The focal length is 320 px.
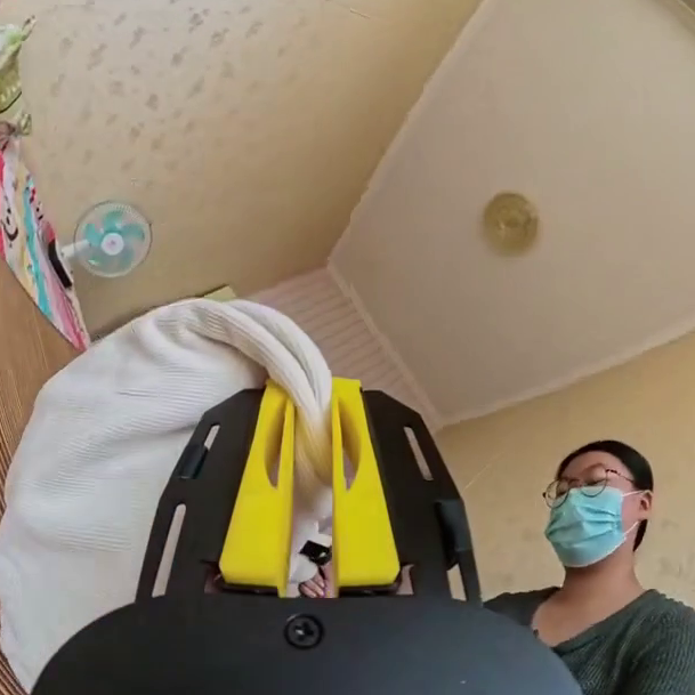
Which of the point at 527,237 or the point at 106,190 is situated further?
the point at 527,237

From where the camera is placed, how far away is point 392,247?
3.165m

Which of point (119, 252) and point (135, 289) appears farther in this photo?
point (135, 289)

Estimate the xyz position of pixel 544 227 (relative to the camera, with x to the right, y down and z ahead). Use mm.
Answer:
(1535, -951, 2177)

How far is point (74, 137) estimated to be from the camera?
0.970 m

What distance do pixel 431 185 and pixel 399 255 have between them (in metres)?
0.766

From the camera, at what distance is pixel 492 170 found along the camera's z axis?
222.9 cm

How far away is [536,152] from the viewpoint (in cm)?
194.2

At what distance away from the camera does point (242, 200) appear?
2.167 metres

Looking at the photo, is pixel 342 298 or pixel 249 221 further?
pixel 342 298

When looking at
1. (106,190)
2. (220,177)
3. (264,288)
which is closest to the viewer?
(106,190)

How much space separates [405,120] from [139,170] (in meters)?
2.174

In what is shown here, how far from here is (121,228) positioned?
4.382 ft

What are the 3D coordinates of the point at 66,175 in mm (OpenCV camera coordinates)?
(-1347, -907, 1085)

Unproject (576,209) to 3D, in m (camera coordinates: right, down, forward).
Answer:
(1.703, -1.051, 1.950)

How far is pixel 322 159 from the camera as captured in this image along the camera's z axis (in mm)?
2313

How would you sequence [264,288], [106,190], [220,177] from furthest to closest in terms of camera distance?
[264,288] > [220,177] > [106,190]

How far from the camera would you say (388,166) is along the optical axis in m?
2.769

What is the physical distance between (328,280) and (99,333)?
8.266 ft

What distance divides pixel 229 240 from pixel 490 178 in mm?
2138

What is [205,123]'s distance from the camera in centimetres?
145.2

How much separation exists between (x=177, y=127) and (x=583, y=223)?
270.6 cm

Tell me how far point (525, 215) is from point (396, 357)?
208.4 centimetres
